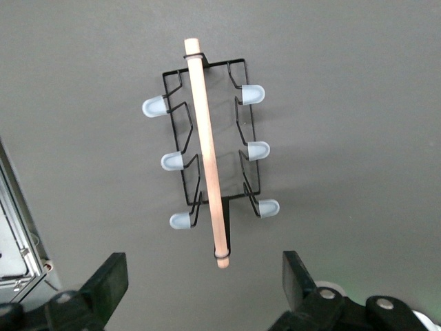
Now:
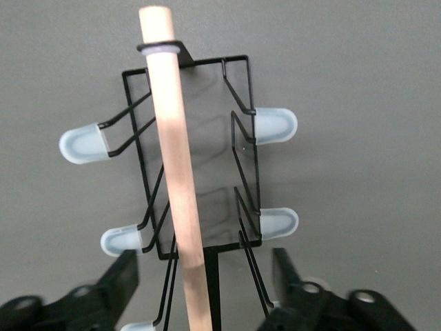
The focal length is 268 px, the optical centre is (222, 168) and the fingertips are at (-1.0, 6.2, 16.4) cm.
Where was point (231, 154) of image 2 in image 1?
[236, 128]
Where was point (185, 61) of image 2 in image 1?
[203, 64]
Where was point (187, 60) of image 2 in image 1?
[205, 63]
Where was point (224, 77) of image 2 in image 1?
[229, 74]
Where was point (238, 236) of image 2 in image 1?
[243, 188]
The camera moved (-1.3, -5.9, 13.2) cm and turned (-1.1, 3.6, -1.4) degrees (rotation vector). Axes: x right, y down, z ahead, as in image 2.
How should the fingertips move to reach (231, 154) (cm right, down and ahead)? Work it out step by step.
In image 1: (236, 128)
Lens distortion: small
Corrected for the turn = (236, 128) rotated by (1.1, -3.6, 1.4) degrees = (220, 123)
Shift in y = 123 − 154 = -31 px
Pixels from centre = 123 − 168 = -45 px
Depth = (focal length × move down − pixels from centre × move ahead) ÷ shift = (268 × (-5.9) − (-45) × 13.2) ÷ (-31) = (-1581.2 − (-594)) ÷ (-31) = -987.2 ÷ (-31) = 31.8 cm
Right of the camera = (x − centre x) × depth ÷ focal length = (231 − 222) × 31.8 ÷ 268 = 1.1 cm
Down from the camera = (y − centre y) × depth ÷ focal length = (154 − 168) × 31.8 ÷ 268 = -1.7 cm
Offset = (right, down, depth) − fingertips = (1.1, -1.7, 31.8) − (-1.0, 6.2, 16.4) = (2.1, -7.9, 15.4) cm
Between the fingers? no
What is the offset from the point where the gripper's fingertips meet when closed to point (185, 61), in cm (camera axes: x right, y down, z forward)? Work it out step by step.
In image 1: (203, 64)
Lens distortion: small
Corrected for the turn = (203, 64) rotated by (1.1, -3.6, 1.4) degrees = (188, 57)
Shift in y = 57 − 61 = -4 px, too small to triangulate
Depth ≈ 26.2 cm
Right of the camera = (x − centre x) × depth ÷ focal length = (185 − 222) × 26.2 ÷ 268 = -3.6 cm
Down from the camera = (y − centre y) × depth ÷ focal length = (61 − 168) × 26.2 ÷ 268 = -10.5 cm
Offset = (right, down, depth) − fingertips = (-3.6, -10.5, 26.2) − (-1.0, 6.2, 16.4) = (-2.6, -16.7, 9.8) cm
Between the fingers? no
